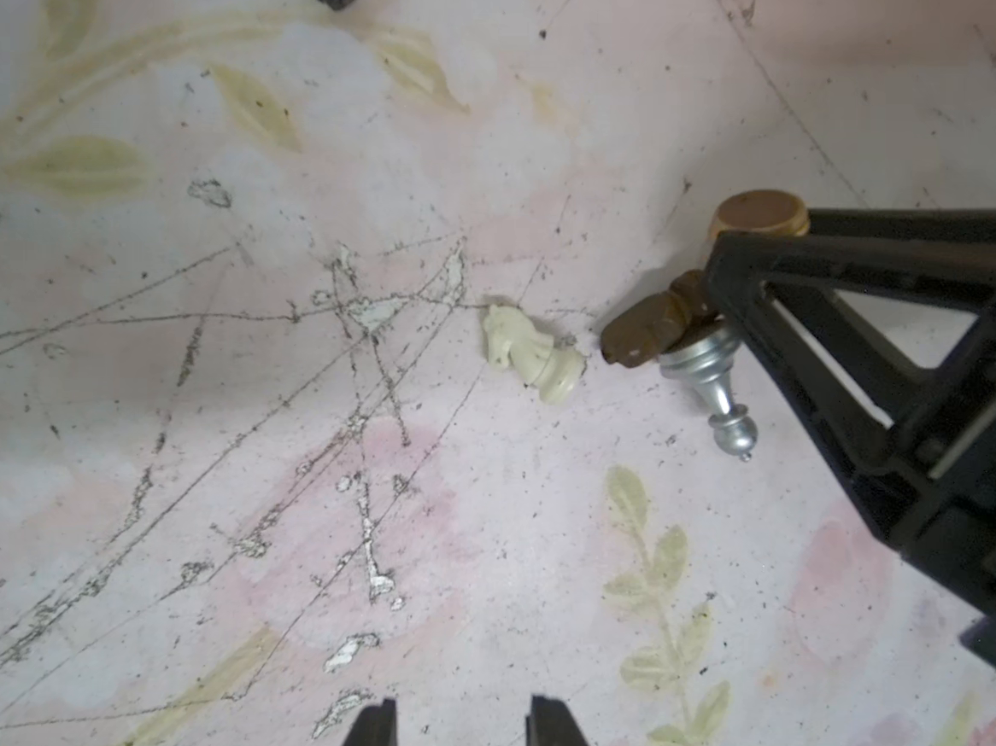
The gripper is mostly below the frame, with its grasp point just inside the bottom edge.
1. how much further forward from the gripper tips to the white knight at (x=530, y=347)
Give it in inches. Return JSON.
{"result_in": 3.8}
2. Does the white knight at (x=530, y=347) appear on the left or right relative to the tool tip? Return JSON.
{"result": "right"}
